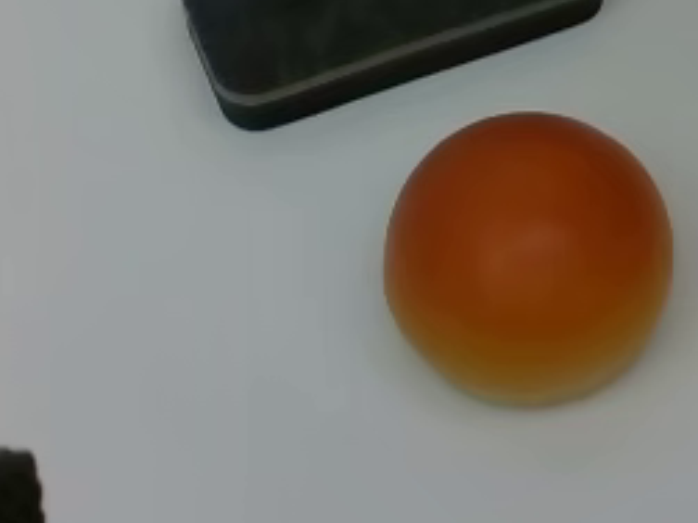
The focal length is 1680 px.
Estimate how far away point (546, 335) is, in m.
0.378
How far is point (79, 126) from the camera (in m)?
0.447
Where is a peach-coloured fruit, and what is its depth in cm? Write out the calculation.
Location: (529, 254)
Endpoints: (528, 112), (528, 404)
Size in pixels = 404 - 112 = 292 px
True size ≈ 6.8 cm
Depth = focal length * true size / size in pixels = 1680 * 6.8 / 292 = 39.1 cm
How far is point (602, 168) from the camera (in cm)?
39.2
